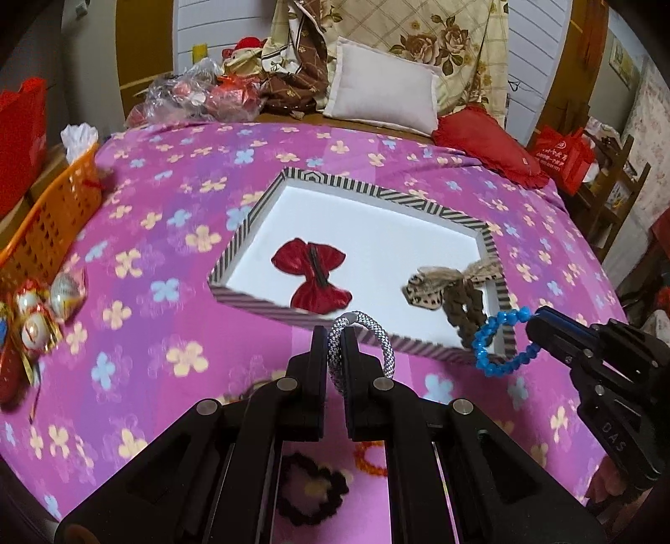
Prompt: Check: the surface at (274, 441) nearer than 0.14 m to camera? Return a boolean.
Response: true

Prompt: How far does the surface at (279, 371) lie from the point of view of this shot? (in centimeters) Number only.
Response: 22.1

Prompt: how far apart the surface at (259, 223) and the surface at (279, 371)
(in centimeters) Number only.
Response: 19.1

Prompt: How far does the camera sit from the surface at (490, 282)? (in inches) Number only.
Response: 12.0

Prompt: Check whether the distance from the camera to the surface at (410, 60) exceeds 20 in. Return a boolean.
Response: true

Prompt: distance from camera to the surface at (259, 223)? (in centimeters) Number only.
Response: 32.2

